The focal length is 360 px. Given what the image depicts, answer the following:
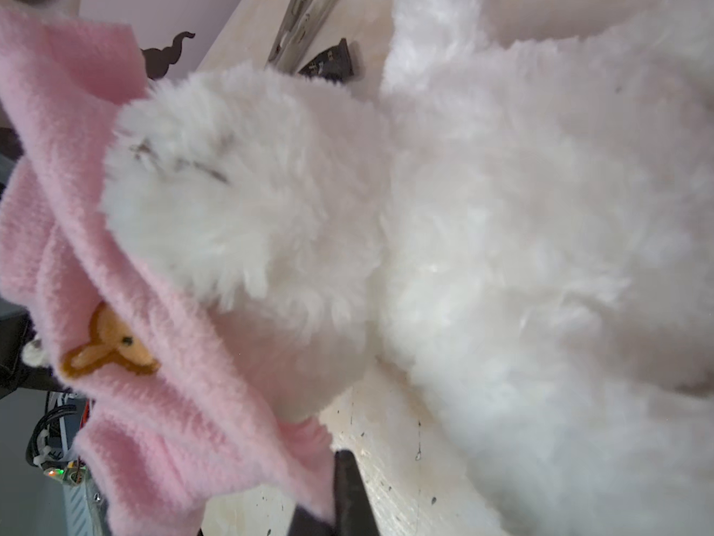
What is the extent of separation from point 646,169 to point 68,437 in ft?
1.635

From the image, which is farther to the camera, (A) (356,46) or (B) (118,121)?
(A) (356,46)

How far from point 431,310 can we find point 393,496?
0.143 m

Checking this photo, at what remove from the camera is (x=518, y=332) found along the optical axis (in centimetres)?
7.7

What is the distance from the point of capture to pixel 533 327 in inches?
3.01

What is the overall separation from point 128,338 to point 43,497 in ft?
1.382

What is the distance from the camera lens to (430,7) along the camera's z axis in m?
0.138

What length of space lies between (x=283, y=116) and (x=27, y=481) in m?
0.518

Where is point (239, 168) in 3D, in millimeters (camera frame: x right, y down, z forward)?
(-25, -20, 75)

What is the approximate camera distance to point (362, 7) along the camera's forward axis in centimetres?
35.3

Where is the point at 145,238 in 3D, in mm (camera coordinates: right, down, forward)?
(-43, -6, 70)

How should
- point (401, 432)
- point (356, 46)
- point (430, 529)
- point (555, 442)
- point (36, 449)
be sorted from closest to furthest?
1. point (555, 442)
2. point (430, 529)
3. point (401, 432)
4. point (356, 46)
5. point (36, 449)

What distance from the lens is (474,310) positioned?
0.082m

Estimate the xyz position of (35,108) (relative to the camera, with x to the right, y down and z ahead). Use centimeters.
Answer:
(-6.9, -3.2, 7.2)

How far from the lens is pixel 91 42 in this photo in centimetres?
8.8

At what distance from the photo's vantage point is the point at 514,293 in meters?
0.080

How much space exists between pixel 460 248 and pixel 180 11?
0.657 meters

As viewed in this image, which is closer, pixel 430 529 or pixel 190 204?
pixel 190 204

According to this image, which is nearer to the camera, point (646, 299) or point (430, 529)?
point (646, 299)

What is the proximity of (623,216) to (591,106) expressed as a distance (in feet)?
0.099

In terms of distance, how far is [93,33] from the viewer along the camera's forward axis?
88mm

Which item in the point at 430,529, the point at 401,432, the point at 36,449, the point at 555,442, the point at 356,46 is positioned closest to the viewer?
the point at 555,442

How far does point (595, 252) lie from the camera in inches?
3.12
